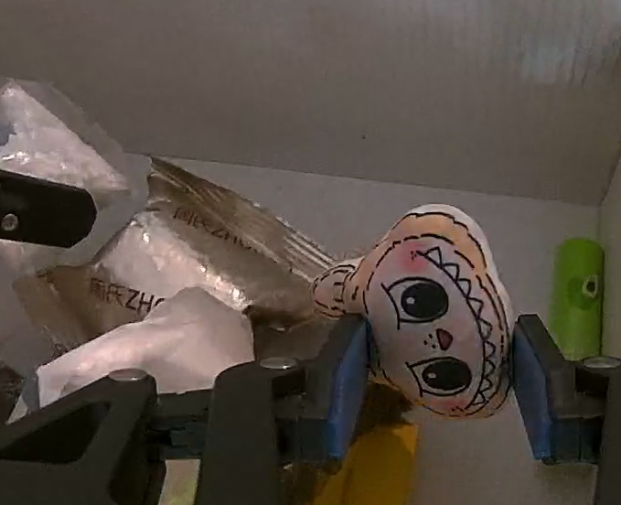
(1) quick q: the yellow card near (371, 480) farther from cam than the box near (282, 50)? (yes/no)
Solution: no
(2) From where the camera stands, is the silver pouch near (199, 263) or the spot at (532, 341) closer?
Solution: the spot at (532, 341)
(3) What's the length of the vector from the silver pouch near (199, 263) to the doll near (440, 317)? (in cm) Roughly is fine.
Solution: about 10 cm
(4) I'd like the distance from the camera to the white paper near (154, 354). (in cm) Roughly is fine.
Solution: about 15 cm
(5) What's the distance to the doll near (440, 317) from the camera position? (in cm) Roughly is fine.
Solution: about 14 cm
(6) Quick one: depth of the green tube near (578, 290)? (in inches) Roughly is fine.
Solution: about 9 in
